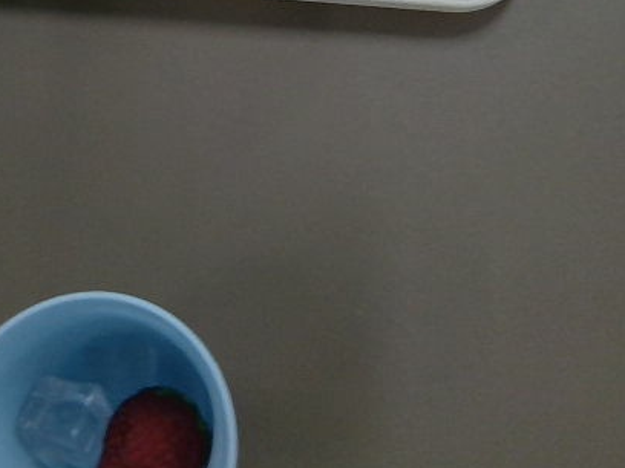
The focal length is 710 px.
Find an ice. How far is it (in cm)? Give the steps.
Location: (63, 416)
Opposite edges: (20, 414), (103, 437)
Apparent size = sqrt((103 - 20)^2 + (437 - 414)^2) = 86 px
True size: about 2.8 cm
Distance from the camera = focal length * true size / apparent size = 710 * 2.8 / 86 = 23.1 cm
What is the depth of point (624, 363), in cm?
25.8
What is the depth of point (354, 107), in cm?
29.0
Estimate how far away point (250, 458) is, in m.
0.25
